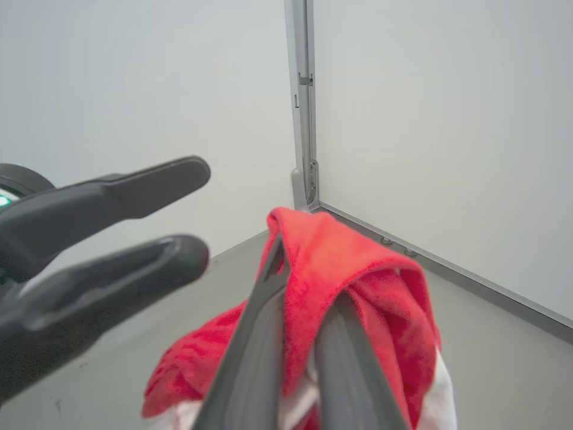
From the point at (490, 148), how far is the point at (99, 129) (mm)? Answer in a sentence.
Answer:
Measured point to point, the point at (490, 148) and the point at (99, 129) are 817 mm apart.
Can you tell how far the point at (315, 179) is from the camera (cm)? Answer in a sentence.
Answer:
The range from the camera to the point at (315, 179) is 112 cm.
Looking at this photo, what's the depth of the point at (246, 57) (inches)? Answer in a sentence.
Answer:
Along the camera's viewing axis, the point at (246, 57) is 29 in out.
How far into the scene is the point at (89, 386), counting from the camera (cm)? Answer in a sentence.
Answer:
From the lens, the point at (89, 386) is about 66 cm away.
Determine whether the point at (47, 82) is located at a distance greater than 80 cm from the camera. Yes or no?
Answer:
no
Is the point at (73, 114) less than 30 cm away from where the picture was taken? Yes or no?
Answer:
no
